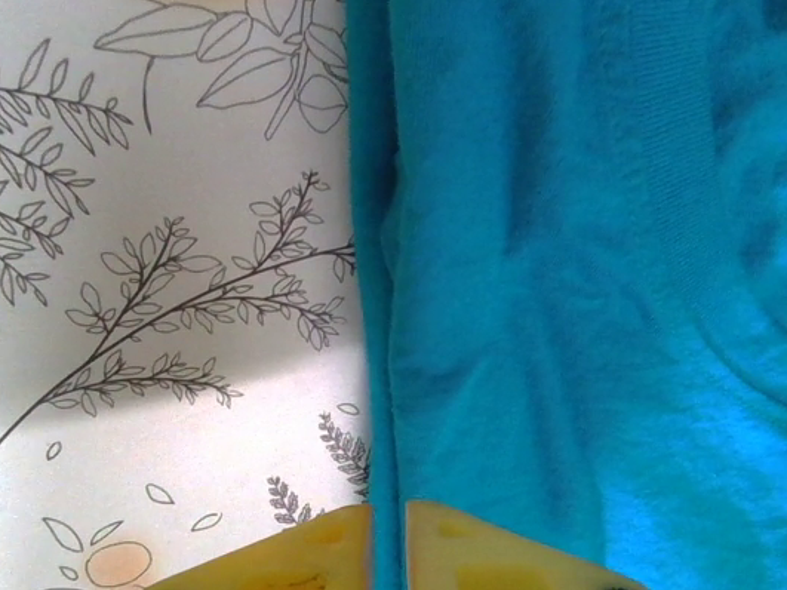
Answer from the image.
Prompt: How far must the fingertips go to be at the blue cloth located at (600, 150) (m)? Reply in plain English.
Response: Measured from the fingertips, the blue cloth is 0.075m away.

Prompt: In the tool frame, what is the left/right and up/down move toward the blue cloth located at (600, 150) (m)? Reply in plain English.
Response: To line the gripper up with the blue cloth located at (600, 150) in its own frame, it should move 0.037m right and 0.055m up.

